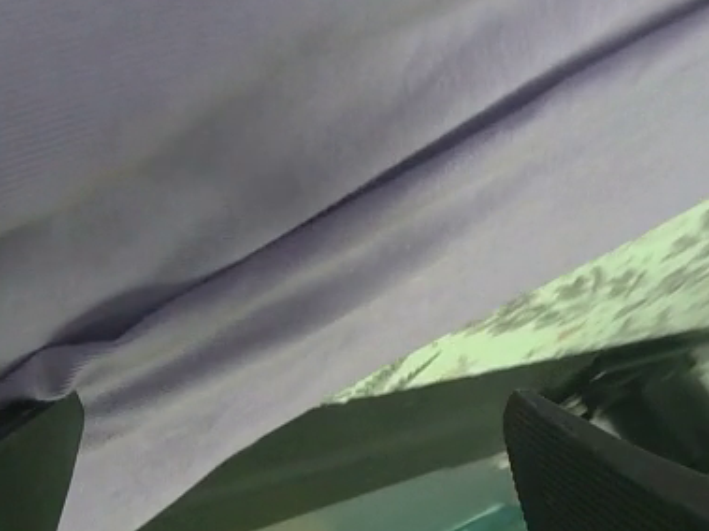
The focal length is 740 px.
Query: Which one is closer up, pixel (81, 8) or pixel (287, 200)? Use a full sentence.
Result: Between pixel (81, 8) and pixel (287, 200), the one more in the foreground is pixel (81, 8).
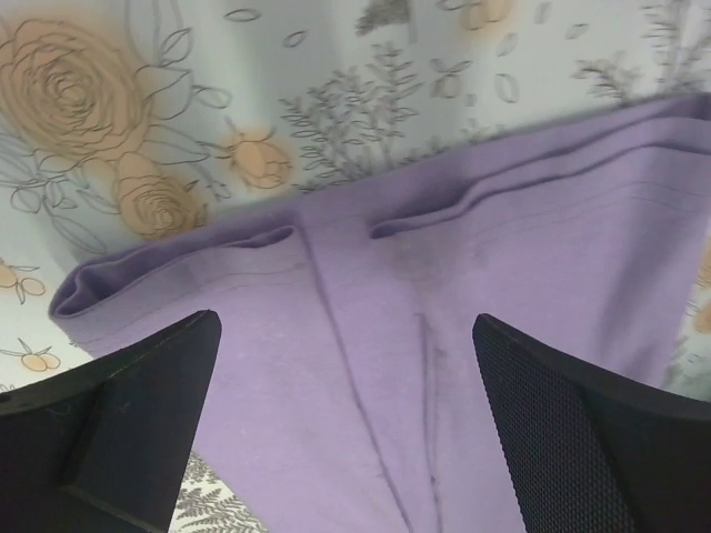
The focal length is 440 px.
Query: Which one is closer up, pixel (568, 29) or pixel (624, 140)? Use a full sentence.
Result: Between pixel (568, 29) and pixel (624, 140), the one more in the foreground is pixel (568, 29).
